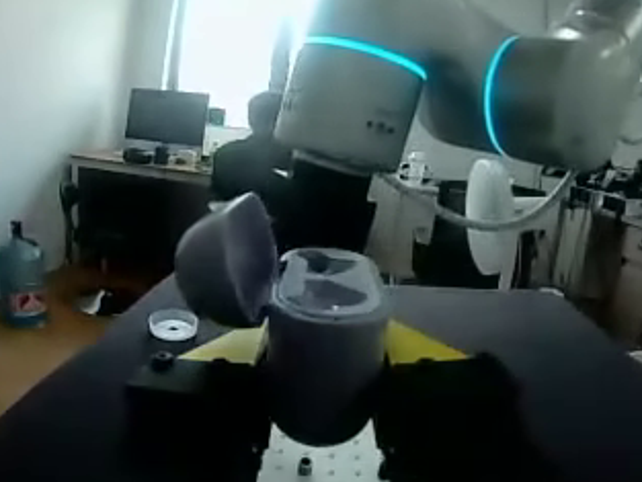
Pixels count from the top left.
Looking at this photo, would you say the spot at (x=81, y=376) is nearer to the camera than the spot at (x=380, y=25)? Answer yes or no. no
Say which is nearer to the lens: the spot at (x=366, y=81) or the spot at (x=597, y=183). the spot at (x=366, y=81)
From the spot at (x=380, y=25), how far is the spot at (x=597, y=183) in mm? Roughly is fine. 2152 millimetres
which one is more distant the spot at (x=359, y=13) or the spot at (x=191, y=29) the spot at (x=191, y=29)
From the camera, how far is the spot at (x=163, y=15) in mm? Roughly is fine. 2628 millimetres
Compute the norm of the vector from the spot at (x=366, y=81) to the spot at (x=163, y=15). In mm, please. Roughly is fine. 3021 millimetres
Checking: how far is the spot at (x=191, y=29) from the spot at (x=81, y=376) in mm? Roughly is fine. 2921 millimetres
